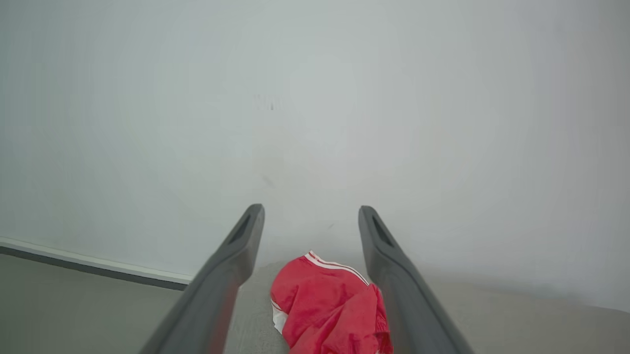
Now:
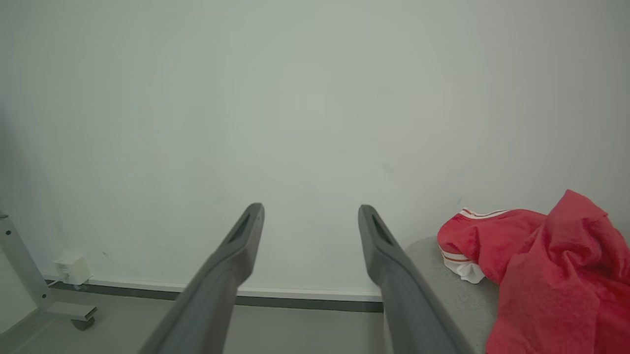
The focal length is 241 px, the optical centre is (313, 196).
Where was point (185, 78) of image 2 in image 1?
[87, 39]
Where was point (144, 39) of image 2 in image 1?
out of view
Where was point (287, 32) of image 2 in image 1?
[215, 26]
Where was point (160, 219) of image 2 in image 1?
[49, 185]
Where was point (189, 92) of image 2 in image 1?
[90, 57]
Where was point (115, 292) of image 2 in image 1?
out of view
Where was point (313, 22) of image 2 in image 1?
[248, 26]
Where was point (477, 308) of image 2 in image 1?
out of view
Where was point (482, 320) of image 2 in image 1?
out of view
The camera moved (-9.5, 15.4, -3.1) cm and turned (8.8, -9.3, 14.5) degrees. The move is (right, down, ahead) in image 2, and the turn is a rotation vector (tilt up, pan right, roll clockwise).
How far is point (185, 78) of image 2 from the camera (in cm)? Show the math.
Match in image 1: (87, 39)
Lens distortion: too large to triangulate
Estimated depth ≈ 53.4 cm
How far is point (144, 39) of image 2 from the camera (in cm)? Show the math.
Match in image 1: out of view, so can't triangulate
Estimated depth ≈ 51.5 cm
